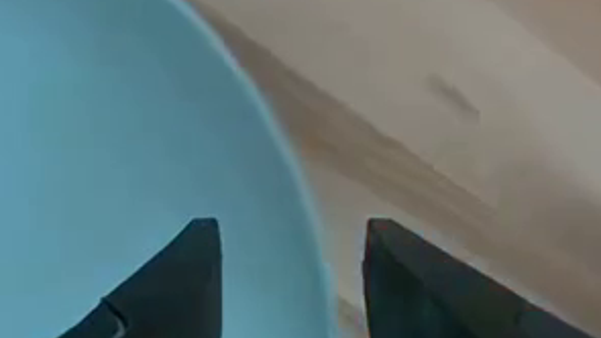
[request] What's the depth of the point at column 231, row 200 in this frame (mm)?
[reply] 170
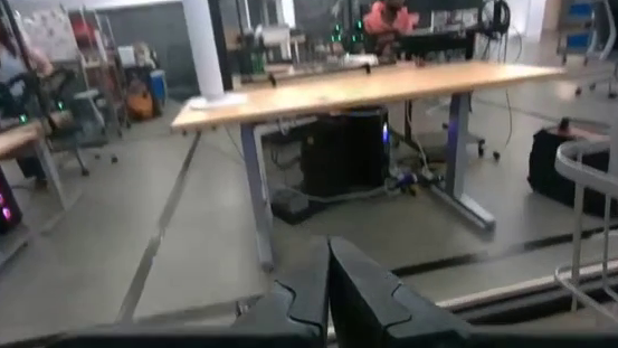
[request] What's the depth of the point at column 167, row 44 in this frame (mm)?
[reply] 4583
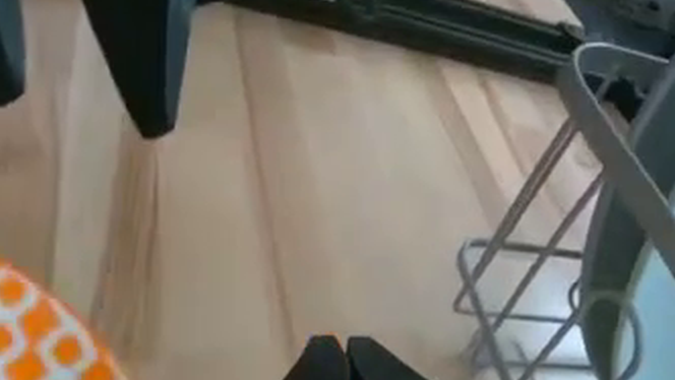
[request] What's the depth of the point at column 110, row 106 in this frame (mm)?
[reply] 344
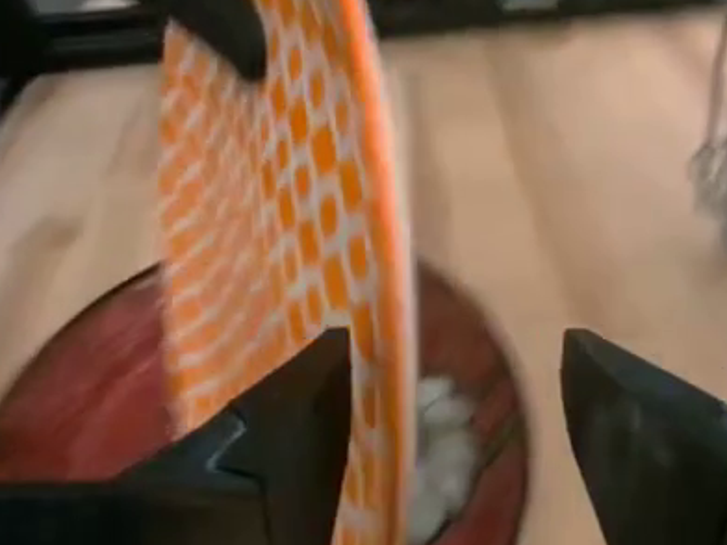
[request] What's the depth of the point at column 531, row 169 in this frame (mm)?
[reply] 360
